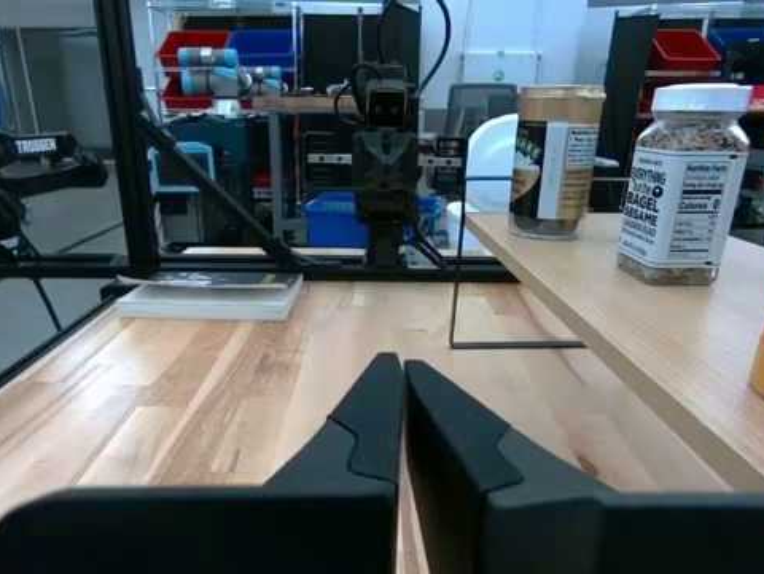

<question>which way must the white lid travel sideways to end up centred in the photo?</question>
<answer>Left.</answer>
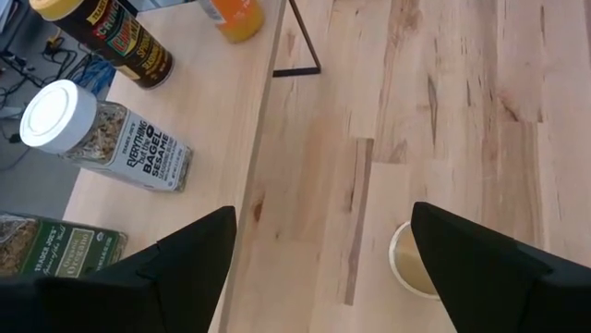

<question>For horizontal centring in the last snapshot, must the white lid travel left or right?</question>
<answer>Right.</answer>
